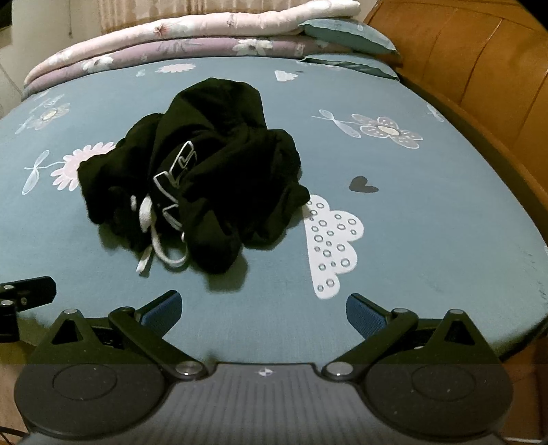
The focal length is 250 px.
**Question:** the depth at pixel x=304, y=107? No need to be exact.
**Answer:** 49 cm

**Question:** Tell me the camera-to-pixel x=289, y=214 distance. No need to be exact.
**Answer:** 26 cm

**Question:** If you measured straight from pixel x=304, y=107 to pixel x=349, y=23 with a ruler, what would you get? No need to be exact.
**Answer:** 70 cm

